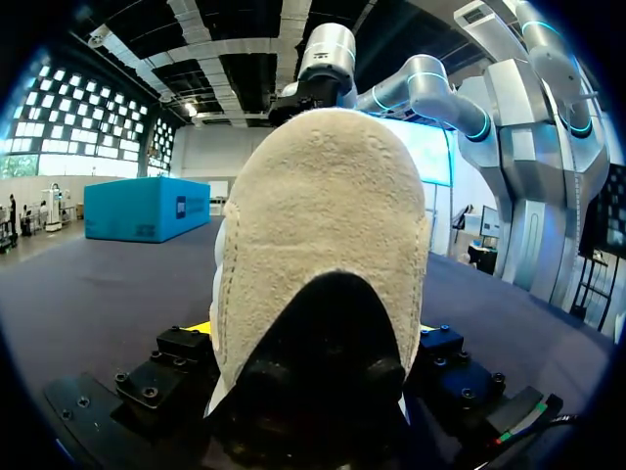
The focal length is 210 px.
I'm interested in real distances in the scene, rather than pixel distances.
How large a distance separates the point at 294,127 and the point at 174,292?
20.4 cm

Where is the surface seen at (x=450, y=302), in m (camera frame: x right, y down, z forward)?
(0.165, 0.073, 0.196)

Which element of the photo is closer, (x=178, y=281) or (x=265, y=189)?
(x=265, y=189)

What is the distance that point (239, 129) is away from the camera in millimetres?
5859

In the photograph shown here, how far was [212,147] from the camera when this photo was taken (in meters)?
5.797

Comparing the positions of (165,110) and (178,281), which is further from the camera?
(165,110)

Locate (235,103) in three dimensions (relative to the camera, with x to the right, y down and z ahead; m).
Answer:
(-2.151, -3.895, 4.680)

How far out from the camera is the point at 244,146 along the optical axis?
602.9 centimetres

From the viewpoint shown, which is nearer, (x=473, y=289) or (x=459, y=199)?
(x=473, y=289)

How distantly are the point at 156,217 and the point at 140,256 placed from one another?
11.1cm

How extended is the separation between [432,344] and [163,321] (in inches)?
7.01

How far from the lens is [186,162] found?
5666 mm

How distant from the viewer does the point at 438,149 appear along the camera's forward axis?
1721mm

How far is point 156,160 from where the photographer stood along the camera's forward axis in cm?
486.5

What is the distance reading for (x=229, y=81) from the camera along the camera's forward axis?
3.518 meters

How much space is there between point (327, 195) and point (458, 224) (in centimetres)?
322.2

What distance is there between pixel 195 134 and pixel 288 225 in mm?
7616

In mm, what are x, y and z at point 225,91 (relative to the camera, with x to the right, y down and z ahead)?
(-2168, -3775, 3937)

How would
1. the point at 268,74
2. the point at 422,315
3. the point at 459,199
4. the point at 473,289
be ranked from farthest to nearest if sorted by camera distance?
the point at 268,74 → the point at 459,199 → the point at 473,289 → the point at 422,315

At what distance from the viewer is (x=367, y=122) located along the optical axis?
1.91 inches

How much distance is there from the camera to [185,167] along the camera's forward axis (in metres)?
5.701

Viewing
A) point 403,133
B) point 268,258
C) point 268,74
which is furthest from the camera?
point 268,74

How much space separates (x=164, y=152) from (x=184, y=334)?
758.6cm
